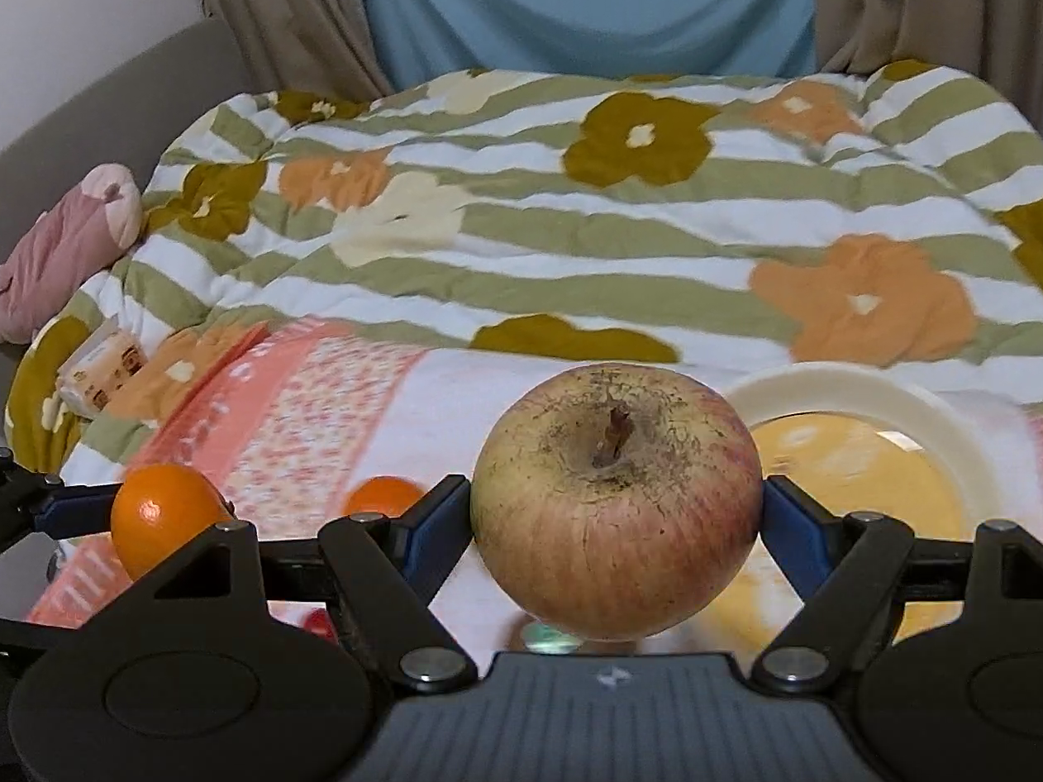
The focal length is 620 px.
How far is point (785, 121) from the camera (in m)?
0.997
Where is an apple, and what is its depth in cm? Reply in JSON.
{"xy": [618, 485], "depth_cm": 11.8}
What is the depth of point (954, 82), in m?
0.910
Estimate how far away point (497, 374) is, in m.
0.438
